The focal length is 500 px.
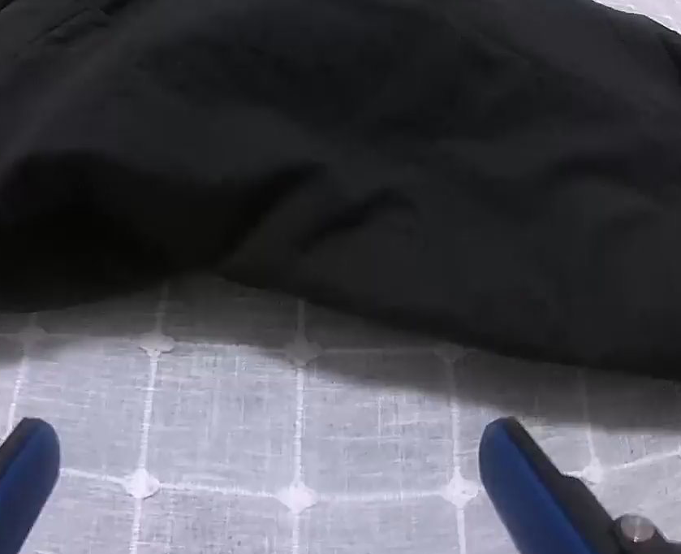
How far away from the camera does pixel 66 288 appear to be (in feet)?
0.632

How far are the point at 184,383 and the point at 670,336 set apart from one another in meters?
0.206

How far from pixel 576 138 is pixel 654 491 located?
0.173 metres

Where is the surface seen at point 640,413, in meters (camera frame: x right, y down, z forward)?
(0.147, 0.062, 0.205)

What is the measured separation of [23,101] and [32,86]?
11 mm

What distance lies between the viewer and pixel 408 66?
0.706 feet

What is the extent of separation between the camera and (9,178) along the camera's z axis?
159 millimetres

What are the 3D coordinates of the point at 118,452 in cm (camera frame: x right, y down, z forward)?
(-8.7, 7.0, 17.6)

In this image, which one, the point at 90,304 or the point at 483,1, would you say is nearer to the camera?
the point at 90,304

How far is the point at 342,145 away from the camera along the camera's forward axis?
20.6 cm

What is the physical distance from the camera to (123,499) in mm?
167

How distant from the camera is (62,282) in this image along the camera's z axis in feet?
0.627

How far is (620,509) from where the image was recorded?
0.586 feet

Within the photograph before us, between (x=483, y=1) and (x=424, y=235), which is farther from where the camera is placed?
(x=483, y=1)

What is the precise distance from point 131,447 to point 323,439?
0.077 m

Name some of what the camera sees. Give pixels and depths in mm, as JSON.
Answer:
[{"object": "large black jacket", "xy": [303, 137], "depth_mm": 198}]

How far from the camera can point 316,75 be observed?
0.202 meters

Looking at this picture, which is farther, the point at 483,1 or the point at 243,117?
the point at 483,1
